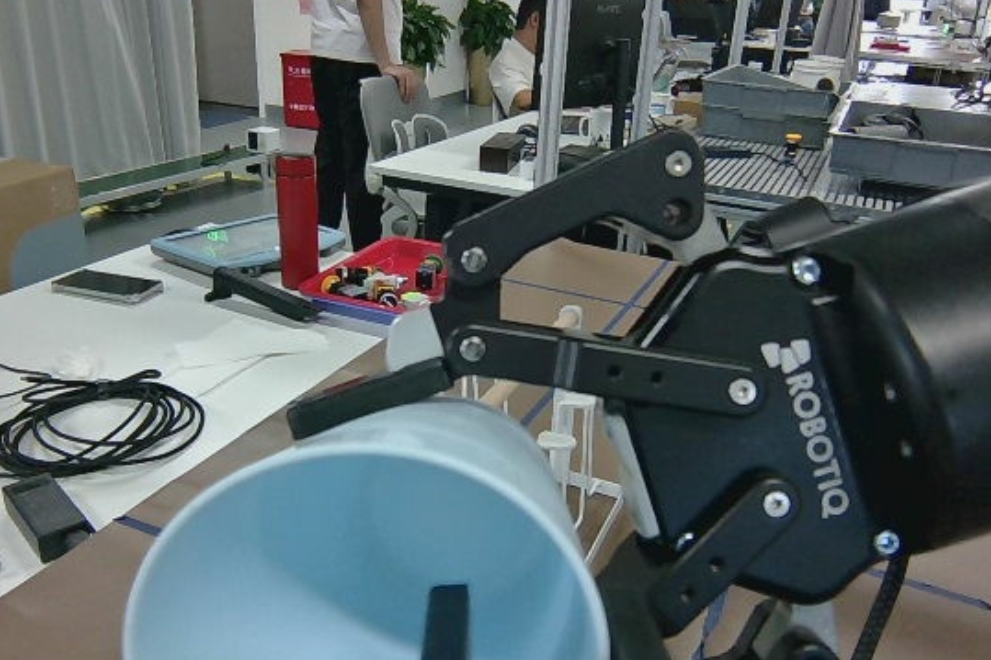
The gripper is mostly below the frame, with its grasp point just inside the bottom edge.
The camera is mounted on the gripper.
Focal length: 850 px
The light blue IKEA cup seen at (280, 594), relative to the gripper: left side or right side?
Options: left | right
left
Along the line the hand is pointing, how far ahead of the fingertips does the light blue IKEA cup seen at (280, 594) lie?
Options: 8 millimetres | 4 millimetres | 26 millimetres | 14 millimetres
26 millimetres
